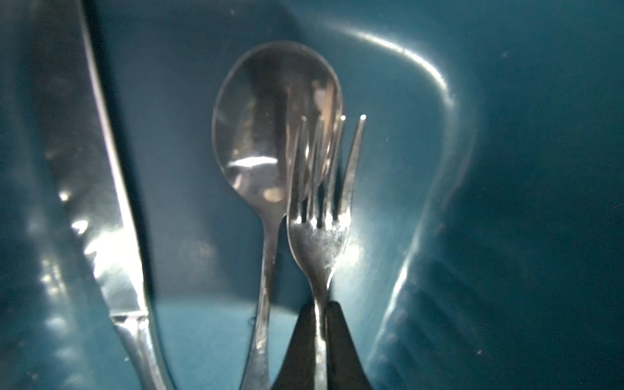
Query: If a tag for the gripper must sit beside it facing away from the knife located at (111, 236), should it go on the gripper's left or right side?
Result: right
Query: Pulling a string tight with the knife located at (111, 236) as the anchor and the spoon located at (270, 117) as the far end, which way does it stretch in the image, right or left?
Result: right
